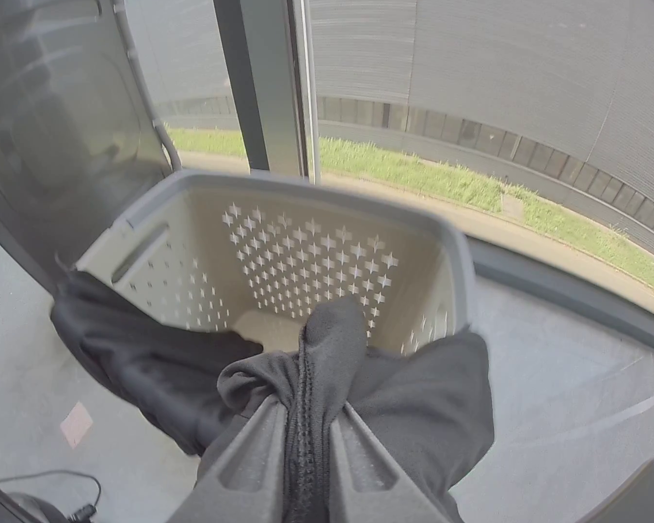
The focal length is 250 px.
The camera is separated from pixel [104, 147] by 13.0 in.
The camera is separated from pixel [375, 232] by 10.1 in.
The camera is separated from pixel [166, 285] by 13.2 in.
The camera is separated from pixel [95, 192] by 13.4 in.
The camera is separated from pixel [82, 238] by 13.3 in.
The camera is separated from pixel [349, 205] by 9.8 in.
